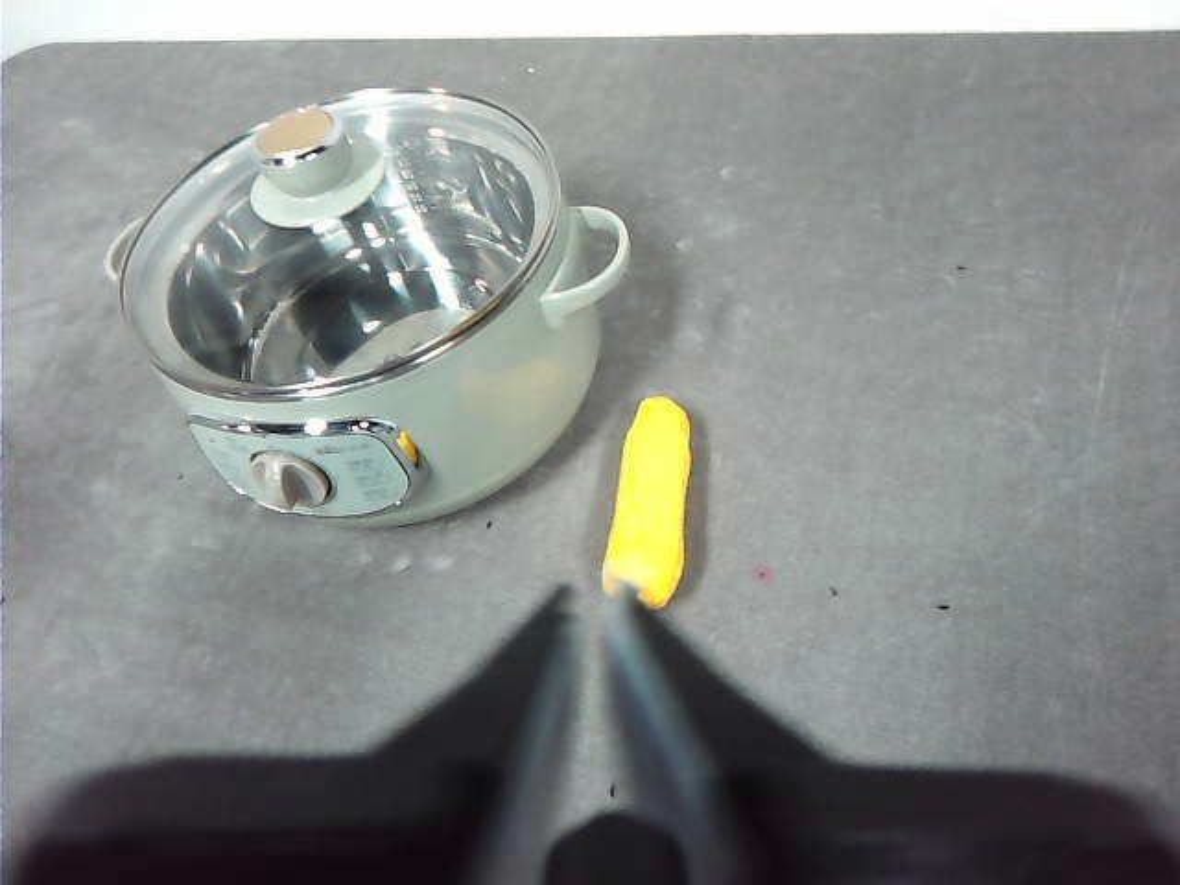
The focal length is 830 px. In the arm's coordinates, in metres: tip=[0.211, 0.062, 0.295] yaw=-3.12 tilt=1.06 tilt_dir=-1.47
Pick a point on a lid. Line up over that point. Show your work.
Lid: pixel (388, 244)
Going straight down, the gripper lands: below the image
Gap right in the image ≈ -0.164 m
Gap up in the image ≈ 0.366 m
Image right, in the arm's axes = (cos(yaw), sin(yaw)) = (cos(-3.12), sin(-3.12)) = (-1.000, -0.022)
Image up, in the arm's axes = (-sin(yaw), cos(yaw)) = (0.022, -1.000)
Move = gap right * image right + gap up * image up = -0.164 * (-1.000, -0.022) + 0.366 * (0.022, -1.000) = (0.172, -0.362) m
Target = tip + move = (0.211, 0.062) + (0.172, -0.362) = (0.383, -0.300) m
Distance to move = sqrt(0.172^2 + (-0.362)^2) = 0.401 m
Already lined up (within 0.02 m)? 0.401 >= 0.02, so no
